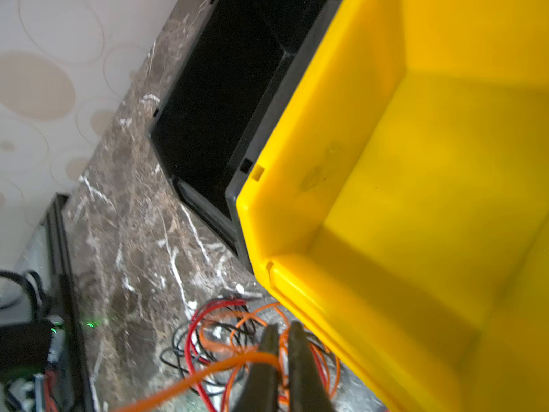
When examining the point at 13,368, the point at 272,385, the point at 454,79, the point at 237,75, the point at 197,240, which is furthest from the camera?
the point at 13,368

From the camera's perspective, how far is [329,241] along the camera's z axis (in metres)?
0.158

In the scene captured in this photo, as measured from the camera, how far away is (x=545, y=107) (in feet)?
0.369

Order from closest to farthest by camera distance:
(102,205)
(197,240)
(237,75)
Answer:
1. (237,75)
2. (197,240)
3. (102,205)

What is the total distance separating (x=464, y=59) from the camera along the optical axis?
0.415 ft

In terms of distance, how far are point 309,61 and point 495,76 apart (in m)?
0.111

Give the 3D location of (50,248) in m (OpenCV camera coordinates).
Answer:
(-0.424, 0.076, 0.455)

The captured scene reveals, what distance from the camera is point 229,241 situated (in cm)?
17.0

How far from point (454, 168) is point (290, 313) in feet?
0.447

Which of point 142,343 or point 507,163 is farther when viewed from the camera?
point 142,343

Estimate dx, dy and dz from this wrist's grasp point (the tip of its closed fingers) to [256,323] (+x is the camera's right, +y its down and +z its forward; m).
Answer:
(-0.017, 0.036, 0.086)

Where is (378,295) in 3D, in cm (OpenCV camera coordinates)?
(6.2, 5.0, 13.5)

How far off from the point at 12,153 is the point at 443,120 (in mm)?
661

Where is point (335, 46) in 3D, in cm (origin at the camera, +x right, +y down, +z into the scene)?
(2.7, -6.6, 10.0)

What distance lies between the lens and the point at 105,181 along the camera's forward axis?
1.312ft

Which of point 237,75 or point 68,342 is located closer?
point 237,75

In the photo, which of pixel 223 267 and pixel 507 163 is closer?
pixel 507 163

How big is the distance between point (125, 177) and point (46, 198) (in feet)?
0.980

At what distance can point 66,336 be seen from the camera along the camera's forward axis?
0.319 m

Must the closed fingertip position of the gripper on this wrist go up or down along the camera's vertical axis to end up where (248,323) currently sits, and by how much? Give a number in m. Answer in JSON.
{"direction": "down", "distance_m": 0.038}

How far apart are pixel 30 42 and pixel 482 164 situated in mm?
616

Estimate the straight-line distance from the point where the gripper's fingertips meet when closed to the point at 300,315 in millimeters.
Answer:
34

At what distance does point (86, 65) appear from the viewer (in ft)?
1.441

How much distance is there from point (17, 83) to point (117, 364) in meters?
0.459

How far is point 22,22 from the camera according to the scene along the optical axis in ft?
1.220

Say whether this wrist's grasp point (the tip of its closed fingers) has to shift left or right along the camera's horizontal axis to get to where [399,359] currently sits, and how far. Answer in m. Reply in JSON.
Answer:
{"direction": "right", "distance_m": 0.048}

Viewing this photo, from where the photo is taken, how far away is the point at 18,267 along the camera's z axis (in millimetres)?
531
